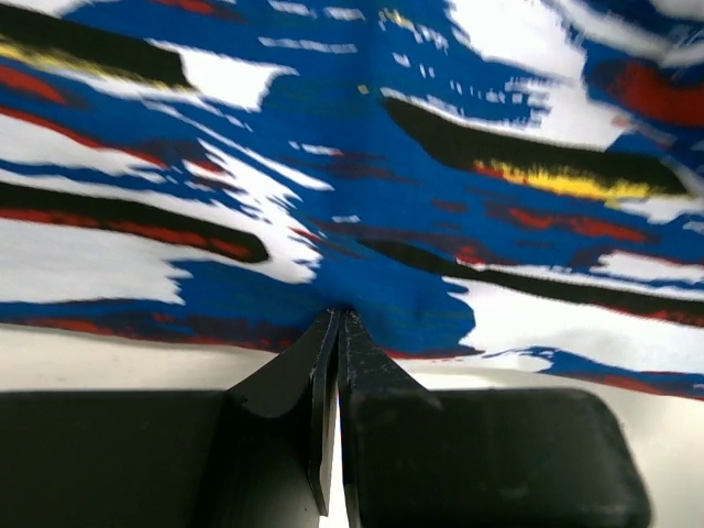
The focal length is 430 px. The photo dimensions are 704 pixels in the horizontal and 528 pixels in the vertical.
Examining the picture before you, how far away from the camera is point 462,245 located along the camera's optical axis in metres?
0.17

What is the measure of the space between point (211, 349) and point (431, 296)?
0.280 feet

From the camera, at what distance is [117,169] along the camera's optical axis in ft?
0.47

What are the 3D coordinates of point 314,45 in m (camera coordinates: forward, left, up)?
(0.151, 0.014, 0.079)

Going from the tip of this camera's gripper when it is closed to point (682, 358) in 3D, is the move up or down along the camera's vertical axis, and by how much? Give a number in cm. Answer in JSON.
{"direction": "down", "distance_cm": 2.4}

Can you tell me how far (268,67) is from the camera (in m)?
0.15

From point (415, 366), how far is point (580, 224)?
0.09 meters

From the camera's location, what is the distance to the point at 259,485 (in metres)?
0.06

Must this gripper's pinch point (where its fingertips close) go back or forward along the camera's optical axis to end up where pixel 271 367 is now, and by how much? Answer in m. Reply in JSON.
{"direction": "back", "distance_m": 0.057}

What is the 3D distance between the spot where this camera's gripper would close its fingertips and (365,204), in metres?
0.04

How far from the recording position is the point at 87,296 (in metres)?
0.14

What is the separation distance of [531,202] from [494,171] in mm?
22

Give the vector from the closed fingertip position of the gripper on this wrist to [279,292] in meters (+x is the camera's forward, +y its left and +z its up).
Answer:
(0.009, 0.022, 0.008)

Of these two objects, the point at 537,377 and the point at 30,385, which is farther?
the point at 537,377

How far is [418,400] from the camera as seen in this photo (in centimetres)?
3.4

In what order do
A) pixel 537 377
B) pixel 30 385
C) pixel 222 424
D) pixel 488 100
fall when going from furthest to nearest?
pixel 537 377 → pixel 488 100 → pixel 30 385 → pixel 222 424

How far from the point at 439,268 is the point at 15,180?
0.15 meters

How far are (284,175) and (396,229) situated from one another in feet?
0.15

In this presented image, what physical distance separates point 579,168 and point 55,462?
19.7 centimetres

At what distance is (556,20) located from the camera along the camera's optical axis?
16.6 cm

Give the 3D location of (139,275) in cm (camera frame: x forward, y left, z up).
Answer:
(14.9, 7.5, -0.2)

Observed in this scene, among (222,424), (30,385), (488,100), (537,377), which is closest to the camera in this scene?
(222,424)

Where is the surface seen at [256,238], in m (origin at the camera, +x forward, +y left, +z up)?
(0.156, 0.036, 0.012)

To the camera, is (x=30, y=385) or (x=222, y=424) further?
(x=30, y=385)

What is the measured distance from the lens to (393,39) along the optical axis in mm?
154

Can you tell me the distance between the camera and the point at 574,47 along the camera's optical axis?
17.1cm
